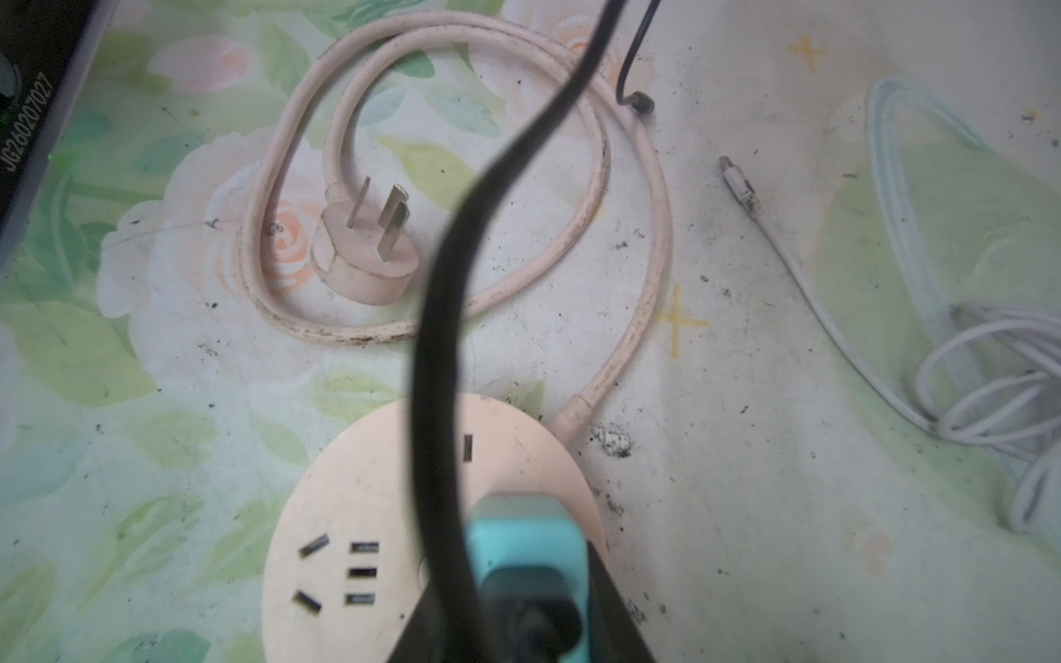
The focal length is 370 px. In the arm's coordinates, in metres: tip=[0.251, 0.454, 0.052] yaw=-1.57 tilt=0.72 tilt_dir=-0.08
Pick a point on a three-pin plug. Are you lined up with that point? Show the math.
Three-pin plug: at (368, 253)
Going straight down, the gripper lands at: (507, 527)
Offset right in the image ≈ -0.051 m
Offset up in the image ≈ 0.090 m
Image right, in the arm's axes = (cos(yaw), sin(yaw)) = (cos(-1.57), sin(-1.57)) = (0.001, -1.000)
Image up, in the arm's axes = (-sin(yaw), cos(yaw)) = (1.000, 0.001)
Move = offset right × image right + offset up × image up = -0.051 × (0.001, -1.000) + 0.090 × (1.000, 0.001) = (0.090, 0.051) m
New position = tip + move = (0.251, 0.454) + (0.090, 0.051) = (0.341, 0.505) m
Length of the move = √(0.090² + 0.051²) = 0.103 m
Lined up (within 0.02 m)? 0.103 ≥ 0.02, so no
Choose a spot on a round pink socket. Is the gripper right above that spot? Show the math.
Round pink socket: at (344, 517)
Going straight down, the gripper lands at: (507, 527)
Offset right in the image ≈ -0.051 m
Offset up in the image ≈ 0.008 m
Image right, in the arm's axes = (cos(yaw), sin(yaw)) = (cos(-1.57), sin(-1.57)) = (0.001, -1.000)
Image up, in the arm's axes = (-sin(yaw), cos(yaw)) = (1.000, 0.001)
Move = offset right × image right + offset up × image up = -0.051 × (0.001, -1.000) + 0.008 × (1.000, 0.001) = (0.008, 0.051) m
New position = tip + move = (0.251, 0.454) + (0.008, 0.051) = (0.259, 0.505) m
Length of the move = √(0.008² + 0.051²) = 0.052 m
Lined up (within 0.02 m)? 0.052 ≥ 0.02, so no
